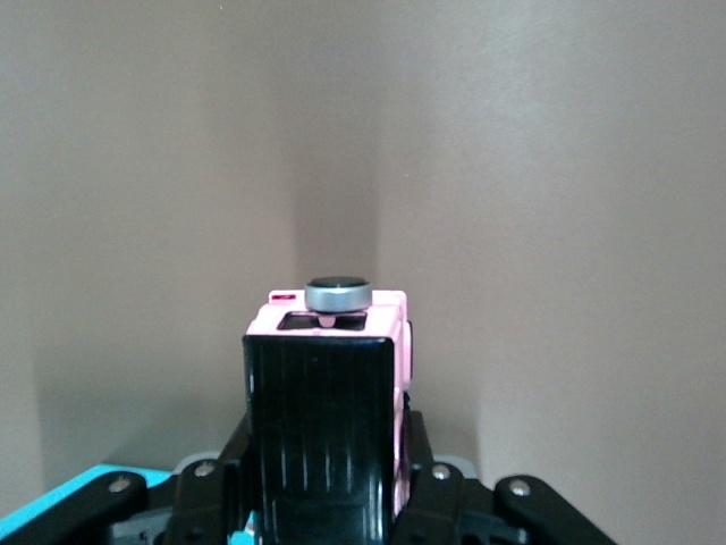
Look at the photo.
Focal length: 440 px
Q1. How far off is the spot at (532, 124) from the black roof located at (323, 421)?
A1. 0.225 metres

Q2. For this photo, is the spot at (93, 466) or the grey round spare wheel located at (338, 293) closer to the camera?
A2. the grey round spare wheel located at (338, 293)

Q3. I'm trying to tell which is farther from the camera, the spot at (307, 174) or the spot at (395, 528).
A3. the spot at (307, 174)

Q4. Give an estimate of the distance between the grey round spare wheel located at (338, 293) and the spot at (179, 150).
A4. 0.213 metres

